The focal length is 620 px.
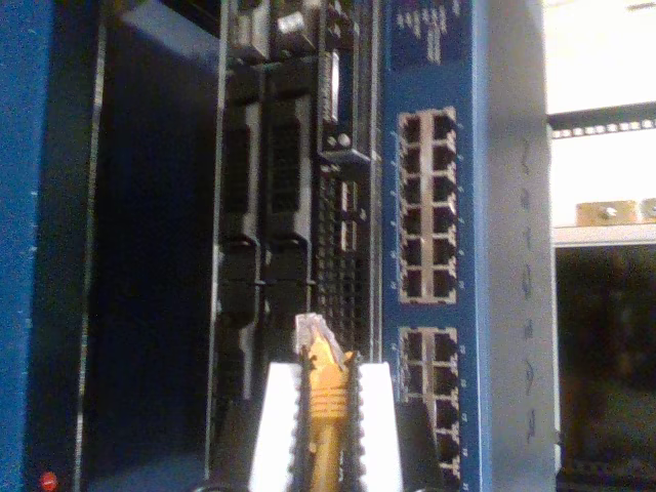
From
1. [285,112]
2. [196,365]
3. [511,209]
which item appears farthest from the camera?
[196,365]

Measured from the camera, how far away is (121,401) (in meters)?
0.389

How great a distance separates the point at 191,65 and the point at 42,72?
12.0cm

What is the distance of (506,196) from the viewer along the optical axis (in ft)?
1.067

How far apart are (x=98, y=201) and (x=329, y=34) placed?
0.585 ft

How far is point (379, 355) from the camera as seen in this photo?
27.7cm

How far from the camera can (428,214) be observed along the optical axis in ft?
0.911

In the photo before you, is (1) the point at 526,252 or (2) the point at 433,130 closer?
(2) the point at 433,130

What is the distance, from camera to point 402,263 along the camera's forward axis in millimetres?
280

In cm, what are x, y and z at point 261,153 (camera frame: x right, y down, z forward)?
(-3.6, -4.5, 30.8)

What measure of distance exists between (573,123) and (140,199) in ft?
2.408

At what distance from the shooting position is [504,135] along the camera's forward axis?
328 mm

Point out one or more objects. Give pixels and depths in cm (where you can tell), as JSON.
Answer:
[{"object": "yellow cable", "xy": [325, 394]}, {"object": "network switch", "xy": [441, 205], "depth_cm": 27.6}]

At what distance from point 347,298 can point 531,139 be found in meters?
0.190

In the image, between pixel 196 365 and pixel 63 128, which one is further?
pixel 196 365

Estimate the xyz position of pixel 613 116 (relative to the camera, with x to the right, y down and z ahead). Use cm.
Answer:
(40.1, -18.4, 90.7)

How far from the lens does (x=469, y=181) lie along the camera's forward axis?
27.3 cm

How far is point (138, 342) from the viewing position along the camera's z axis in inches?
15.89
